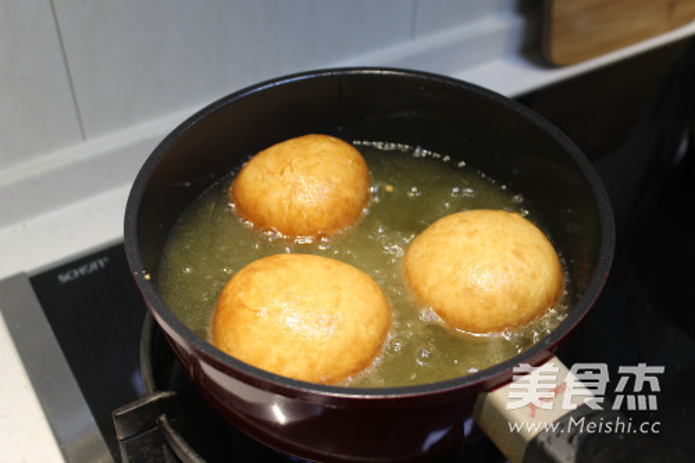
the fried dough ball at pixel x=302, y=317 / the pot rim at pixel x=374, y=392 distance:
67 mm.
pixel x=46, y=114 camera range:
632 mm.
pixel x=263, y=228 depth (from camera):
579 mm.
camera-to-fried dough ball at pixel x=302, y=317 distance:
493 mm.
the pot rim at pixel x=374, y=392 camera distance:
439 mm.
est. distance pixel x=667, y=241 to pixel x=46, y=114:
363 mm.
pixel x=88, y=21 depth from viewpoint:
609 mm.
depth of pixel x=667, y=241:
672 mm.
